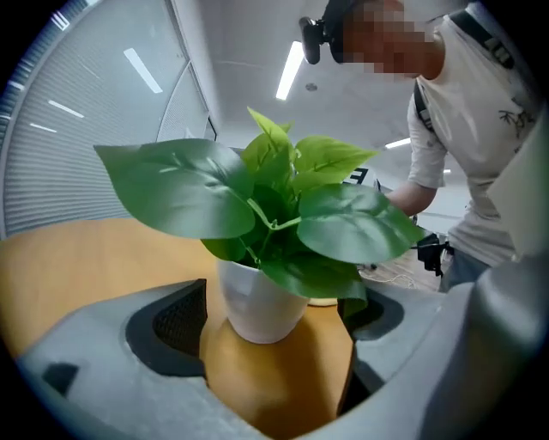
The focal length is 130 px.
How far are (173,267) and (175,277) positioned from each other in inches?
1.27

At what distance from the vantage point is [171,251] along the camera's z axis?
25.8cm

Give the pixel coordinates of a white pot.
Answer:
(257, 301)

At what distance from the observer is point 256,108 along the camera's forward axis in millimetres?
2801

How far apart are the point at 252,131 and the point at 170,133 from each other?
2.486 meters

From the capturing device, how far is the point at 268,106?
2.762 m

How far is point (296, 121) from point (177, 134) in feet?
9.903

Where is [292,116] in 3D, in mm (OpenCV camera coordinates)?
(461, -2699, 2927)

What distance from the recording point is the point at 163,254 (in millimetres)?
232

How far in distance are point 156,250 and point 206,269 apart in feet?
0.489

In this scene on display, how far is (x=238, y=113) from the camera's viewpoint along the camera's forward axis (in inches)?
111.07

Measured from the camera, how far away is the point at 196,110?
1.369 metres

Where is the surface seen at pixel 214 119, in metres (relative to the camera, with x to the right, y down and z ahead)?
(-1.254, -2.039, 2.153)

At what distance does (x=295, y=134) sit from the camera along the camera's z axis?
317.7 cm

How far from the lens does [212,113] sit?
1.970 meters
